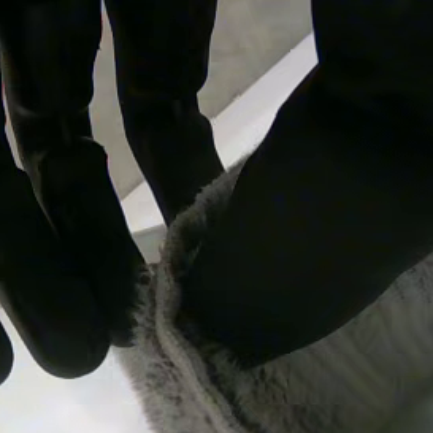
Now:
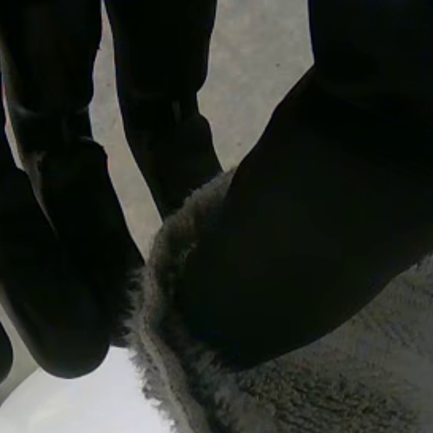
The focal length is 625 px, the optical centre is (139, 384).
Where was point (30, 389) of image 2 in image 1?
out of view
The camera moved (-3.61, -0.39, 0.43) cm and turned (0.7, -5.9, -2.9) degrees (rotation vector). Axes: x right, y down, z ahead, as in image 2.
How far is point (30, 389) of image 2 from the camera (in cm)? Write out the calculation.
Same point in image 1: out of view, so can't triangulate
Estimated depth ≈ 69.6 cm
